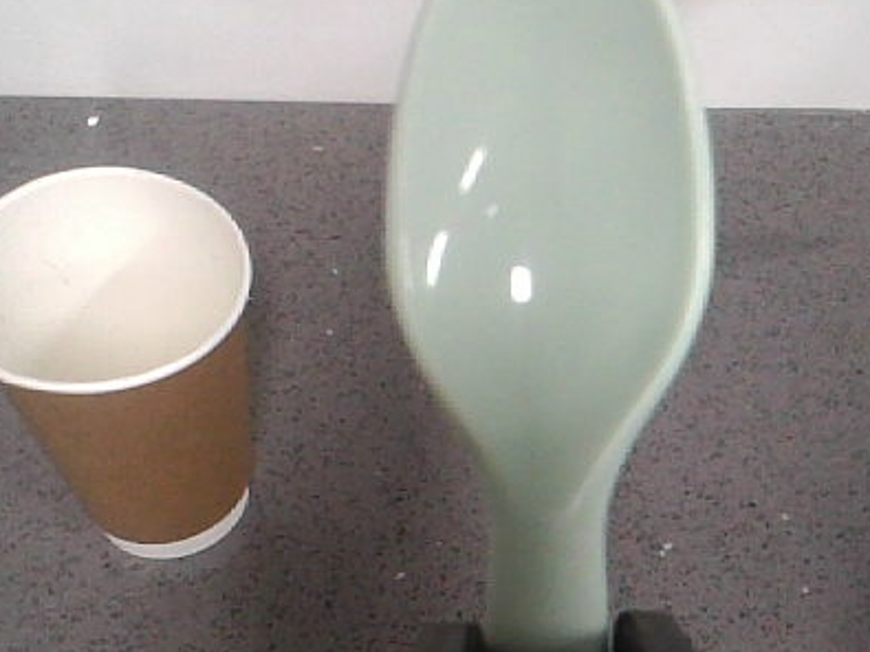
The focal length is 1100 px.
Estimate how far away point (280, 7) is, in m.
0.55
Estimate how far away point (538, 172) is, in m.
0.13
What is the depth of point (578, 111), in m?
0.13
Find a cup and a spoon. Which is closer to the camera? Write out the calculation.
Cup: at (98, 283), depth ≈ 38.2 cm
Spoon: at (549, 205), depth ≈ 13.0 cm
Depths: 13.0 < 38.2
Closer to the camera: spoon
